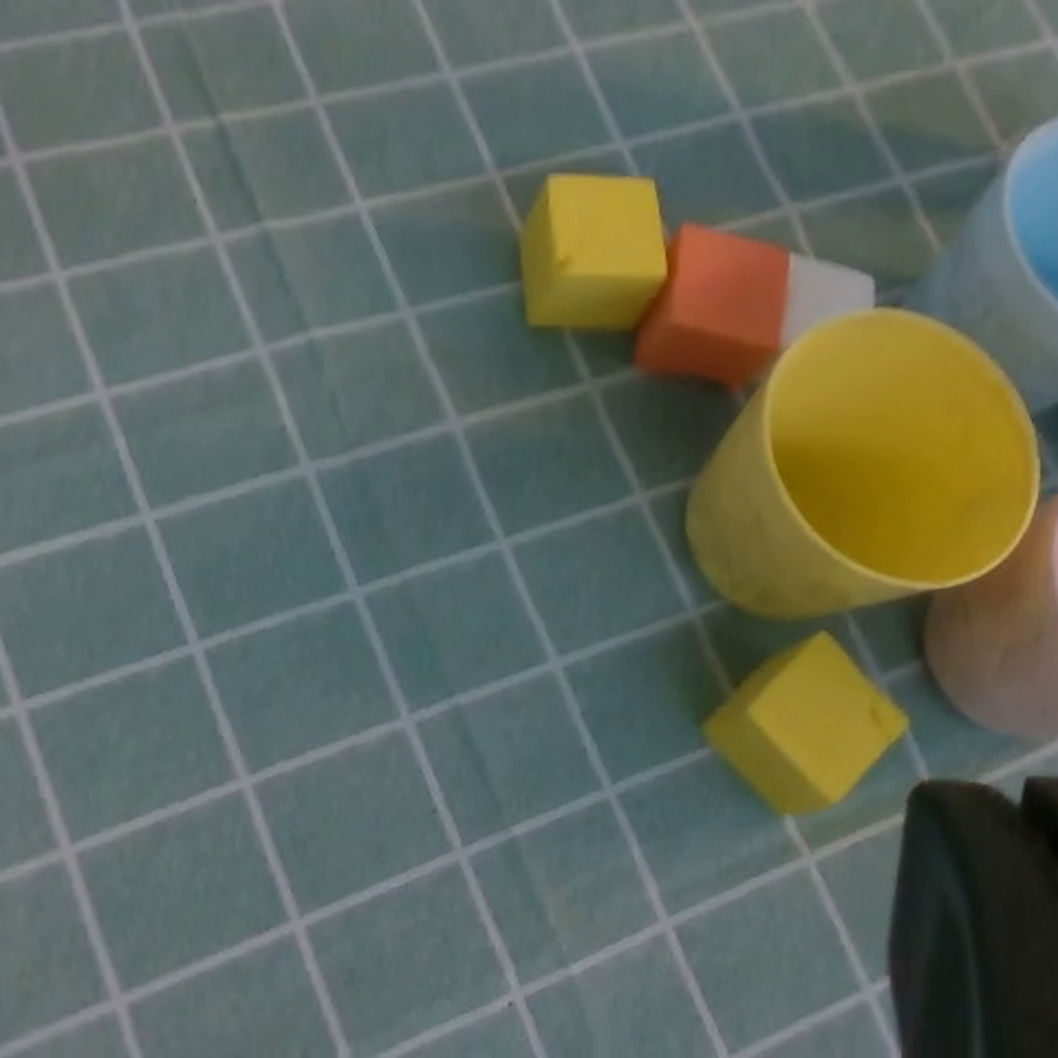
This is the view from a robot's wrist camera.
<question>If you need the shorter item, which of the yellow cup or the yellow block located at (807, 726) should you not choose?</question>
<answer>the yellow cup</answer>
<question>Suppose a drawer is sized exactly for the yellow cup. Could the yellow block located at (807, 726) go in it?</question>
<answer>yes</answer>
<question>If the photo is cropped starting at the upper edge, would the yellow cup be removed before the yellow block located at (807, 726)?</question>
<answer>yes</answer>
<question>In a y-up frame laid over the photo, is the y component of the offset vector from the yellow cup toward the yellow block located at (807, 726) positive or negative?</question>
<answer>negative</answer>
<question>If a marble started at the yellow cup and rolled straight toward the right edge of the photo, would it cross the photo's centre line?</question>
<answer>no</answer>
